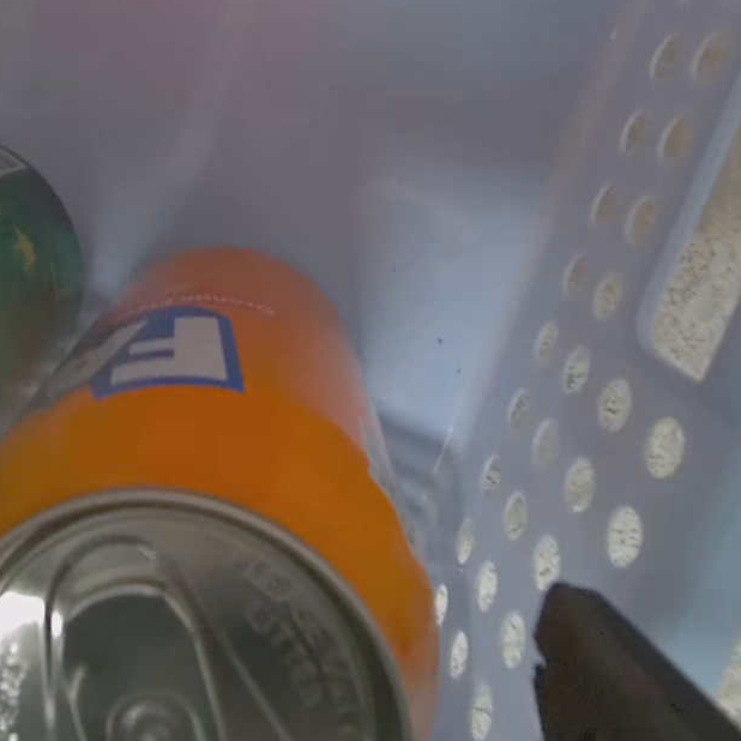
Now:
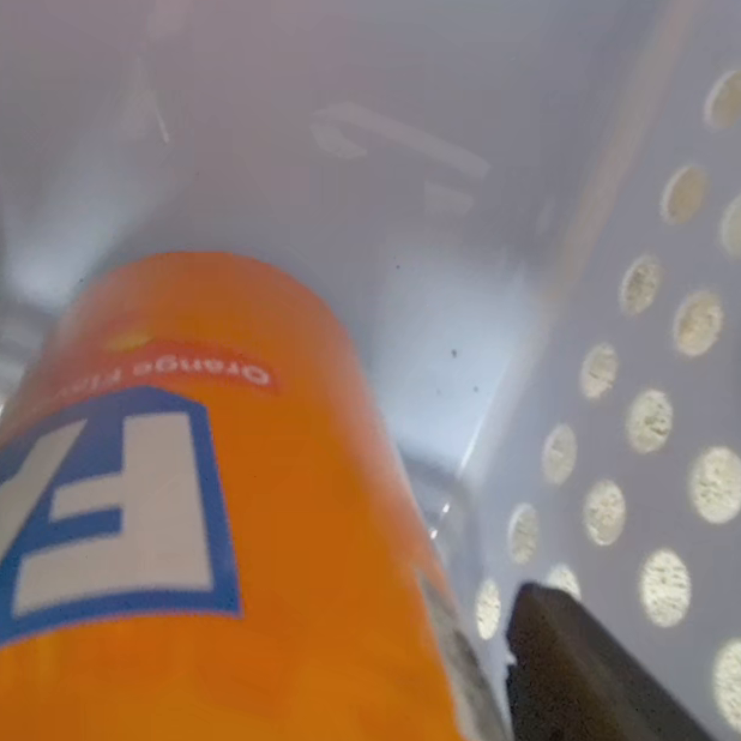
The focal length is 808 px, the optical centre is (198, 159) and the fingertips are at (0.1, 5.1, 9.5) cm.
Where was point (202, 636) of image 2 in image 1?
[219, 397]
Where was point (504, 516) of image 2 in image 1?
[479, 467]
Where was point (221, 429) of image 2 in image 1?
[238, 326]
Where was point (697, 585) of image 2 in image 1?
[599, 475]
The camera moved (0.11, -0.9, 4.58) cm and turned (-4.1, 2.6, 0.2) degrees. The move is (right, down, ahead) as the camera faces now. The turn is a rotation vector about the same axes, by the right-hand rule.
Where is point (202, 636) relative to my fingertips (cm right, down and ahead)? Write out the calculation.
Same point in image 1: (219, 397)
Lens distortion: small
Without the rotation = (219, 397) rotated by (4.1, -2.6, -0.2) degrees = (183, 335)
Parallax in y = 335 - 636 = -301 px
Pixels from centre = 335 - 159 = 176 px
Depth = (focal length * move down - pixels from centre * move ahead) / parallax = (808 * (-0.9) - 176 * 4.58) / (-301) = (-727.2 - 806.08) / (-301) = -1533.28 / (-301) = 5.1 cm
Right of the camera ≈ 0.0 cm
Down from the camera ≈ 2.8 cm
From the fingertips = (right, down, depth) - fingertips = (0.0, 2.8, 5.1) - (0.1, 5.1, 9.5) = (-0.1, -2.3, -4.4) cm
If I closed now, would that point be between the fingertips? no
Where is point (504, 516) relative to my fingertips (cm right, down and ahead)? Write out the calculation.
Same point in image 1: (479, 467)
Lens distortion: small
Without the rotation = (479, 467) rotated by (4.1, -2.6, -0.2) degrees = (433, 398)
Parallax in y = 398 - 516 = -118 px
Pixels from centre = 398 - 159 = 239 px
Depth = (focal length * move down - pixels from centre * move ahead) / parallax = (808 * (-0.9) - 239 * 4.58) / (-118) = (-727.2 - 1094.62) / (-118) = -1821.82 / (-118) = 15.4 cm
Right of the camera ≈ 5.9 cm
Down from the camera ≈ 6.3 cm
From the fingertips = (right, down, depth) - fingertips = (5.9, 6.3, 15.4) - (0.1, 5.1, 9.5) = (5.8, 1.2, 5.9) cm
If I closed now, would that point be between the fingertips? no
